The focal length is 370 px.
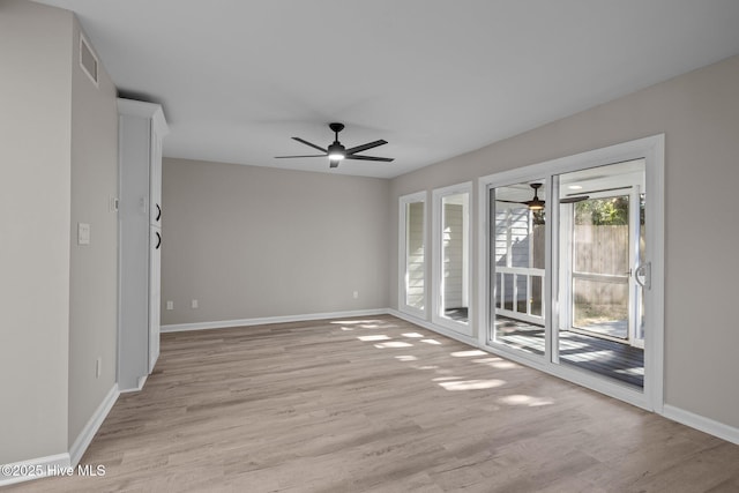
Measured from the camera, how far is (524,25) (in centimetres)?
218

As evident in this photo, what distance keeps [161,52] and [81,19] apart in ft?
1.47

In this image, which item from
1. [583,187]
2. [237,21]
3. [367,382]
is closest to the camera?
[237,21]

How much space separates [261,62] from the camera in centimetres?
265

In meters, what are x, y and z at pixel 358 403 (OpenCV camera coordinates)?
(-0.09, 1.31, 3.05)

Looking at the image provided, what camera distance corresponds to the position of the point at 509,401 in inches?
122

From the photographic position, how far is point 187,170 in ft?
18.2

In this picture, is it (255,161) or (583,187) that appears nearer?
(583,187)

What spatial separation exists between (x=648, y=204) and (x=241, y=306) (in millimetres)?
5374

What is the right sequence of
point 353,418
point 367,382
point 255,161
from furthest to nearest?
point 255,161
point 367,382
point 353,418

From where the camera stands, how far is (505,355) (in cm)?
434

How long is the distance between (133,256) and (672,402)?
15.0ft

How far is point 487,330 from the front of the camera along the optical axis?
469 cm

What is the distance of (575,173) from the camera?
4.00 meters

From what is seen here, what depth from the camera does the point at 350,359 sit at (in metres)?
4.20

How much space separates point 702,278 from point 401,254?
438 cm

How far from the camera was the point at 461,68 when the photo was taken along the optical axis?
107 inches

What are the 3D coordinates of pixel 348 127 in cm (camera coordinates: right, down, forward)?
(-24, -133, 409)

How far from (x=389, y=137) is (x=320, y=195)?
2293 millimetres

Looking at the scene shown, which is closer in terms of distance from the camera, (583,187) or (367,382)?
(367,382)

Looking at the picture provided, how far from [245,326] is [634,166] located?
5627 millimetres

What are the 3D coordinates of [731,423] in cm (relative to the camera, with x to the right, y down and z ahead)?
(245, 120, 248)

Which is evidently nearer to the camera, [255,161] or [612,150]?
[612,150]
